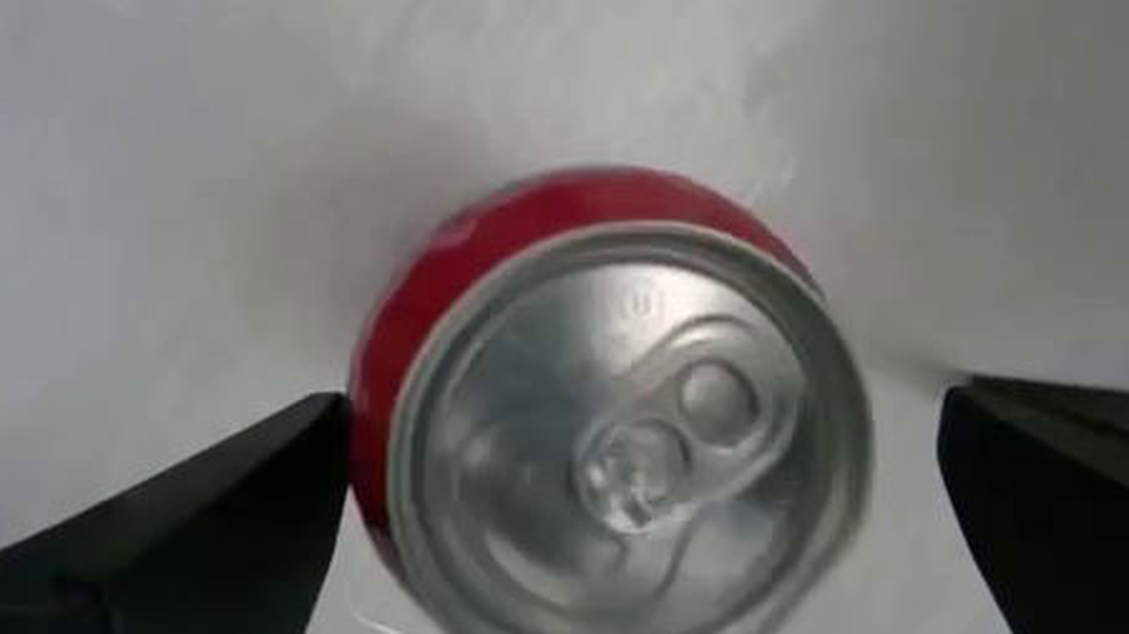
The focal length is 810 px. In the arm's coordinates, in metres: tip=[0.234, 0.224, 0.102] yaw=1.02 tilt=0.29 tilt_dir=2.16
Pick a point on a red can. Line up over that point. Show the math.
Red can: pixel (609, 449)
Where the gripper would land: (646, 443)
Offset right in the image ≈ -0.009 m
Offset up in the image ≈ 0.005 m
Image right, in the arm's axes = (cos(yaw), sin(yaw)) = (cos(1.02), sin(1.02)) = (0.523, 0.852)
Image up, in the arm's axes = (-sin(yaw), cos(yaw)) = (-0.852, 0.523)
Move = offset right × image right + offset up × image up = -0.009 × (0.523, 0.852) + 0.005 × (-0.852, 0.523) = (-0.009, -0.005) m
New position = tip + move = (0.234, 0.224) + (-0.009, -0.005) = (0.225, 0.219) m
Length of the move = √((-0.009)² + (-0.005)²) = 0.010 m
Lined up before moving (within 0.02 m)? 0.010 < 0.02, so yes
